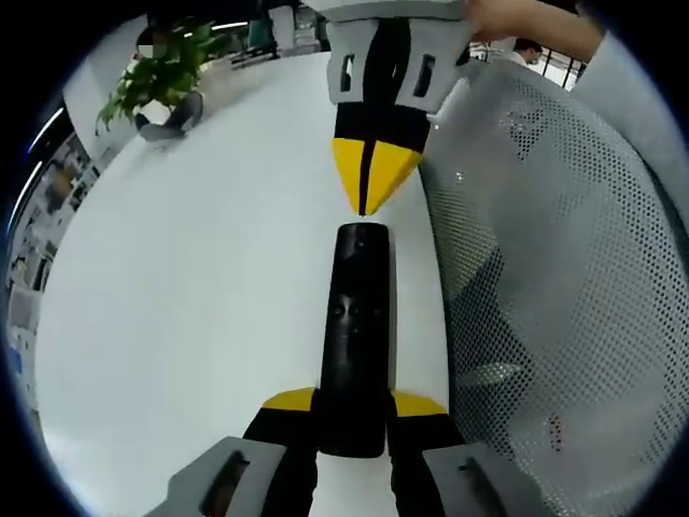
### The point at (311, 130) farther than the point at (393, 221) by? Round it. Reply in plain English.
The point at (311, 130) is farther from the camera than the point at (393, 221) by 8 cm.

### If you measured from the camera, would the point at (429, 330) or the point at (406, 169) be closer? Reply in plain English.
Between the point at (429, 330) and the point at (406, 169), the lens is nearest to the point at (406, 169).

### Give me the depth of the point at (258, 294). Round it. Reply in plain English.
Looking through the camera, the point at (258, 294) is about 15 cm away.

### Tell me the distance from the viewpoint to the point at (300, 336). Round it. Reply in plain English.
Measured from the camera, the point at (300, 336) is 14 cm away.

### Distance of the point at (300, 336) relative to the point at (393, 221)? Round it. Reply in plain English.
The 3D distance between the point at (393, 221) and the point at (300, 336) comes to 11 cm.

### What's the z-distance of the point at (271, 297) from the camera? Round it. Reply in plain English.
The point at (271, 297) is at a depth of 15 cm.

